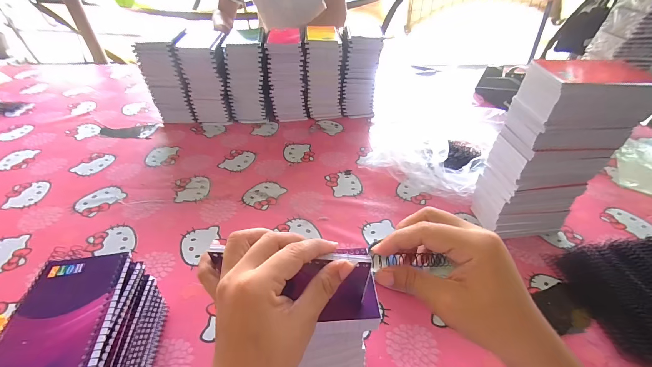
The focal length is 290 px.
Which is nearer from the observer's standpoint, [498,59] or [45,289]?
[45,289]

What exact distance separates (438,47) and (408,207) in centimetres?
157.7

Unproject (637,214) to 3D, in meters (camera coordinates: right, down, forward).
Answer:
(0.647, 0.063, 0.602)

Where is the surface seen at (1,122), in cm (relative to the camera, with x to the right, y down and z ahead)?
(-87.3, -16.4, 78.1)

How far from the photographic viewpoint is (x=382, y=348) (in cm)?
38.6

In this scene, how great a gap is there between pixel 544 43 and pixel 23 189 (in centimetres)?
246.4

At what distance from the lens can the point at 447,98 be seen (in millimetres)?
1051

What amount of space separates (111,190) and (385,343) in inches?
23.42

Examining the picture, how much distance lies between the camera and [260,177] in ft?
2.108

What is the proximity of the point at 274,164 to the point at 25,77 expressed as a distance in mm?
1055

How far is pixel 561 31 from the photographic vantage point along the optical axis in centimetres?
173.3

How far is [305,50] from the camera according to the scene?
71.8 centimetres

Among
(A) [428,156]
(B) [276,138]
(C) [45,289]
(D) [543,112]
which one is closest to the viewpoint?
(C) [45,289]

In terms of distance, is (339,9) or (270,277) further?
(339,9)

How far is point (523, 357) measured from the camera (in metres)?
0.184

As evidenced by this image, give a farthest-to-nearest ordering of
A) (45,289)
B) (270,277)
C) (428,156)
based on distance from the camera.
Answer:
(428,156) > (45,289) > (270,277)

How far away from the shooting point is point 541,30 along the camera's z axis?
1.700 meters

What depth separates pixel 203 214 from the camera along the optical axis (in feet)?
1.824

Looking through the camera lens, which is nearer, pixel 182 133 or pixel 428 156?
pixel 428 156

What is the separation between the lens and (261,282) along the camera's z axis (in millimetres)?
183

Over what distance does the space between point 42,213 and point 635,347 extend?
3.170ft

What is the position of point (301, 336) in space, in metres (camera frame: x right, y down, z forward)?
(-0.016, 0.102, 0.194)

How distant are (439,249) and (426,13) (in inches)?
72.52
